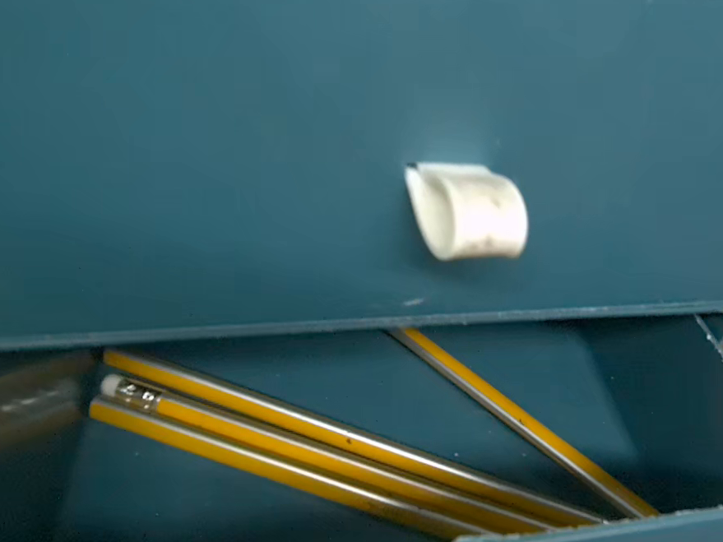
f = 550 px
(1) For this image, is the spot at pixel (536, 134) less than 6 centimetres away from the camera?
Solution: No
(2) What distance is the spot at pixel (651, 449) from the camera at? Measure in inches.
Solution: The spot at pixel (651, 449) sits about 7 inches away.
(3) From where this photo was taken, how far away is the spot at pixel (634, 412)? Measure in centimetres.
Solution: 18 centimetres.
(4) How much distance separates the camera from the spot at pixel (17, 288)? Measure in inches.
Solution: The spot at pixel (17, 288) sits about 4 inches away.
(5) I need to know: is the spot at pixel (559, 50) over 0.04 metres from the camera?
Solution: Yes
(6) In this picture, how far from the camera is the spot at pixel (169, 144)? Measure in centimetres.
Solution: Estimated at 10 centimetres.
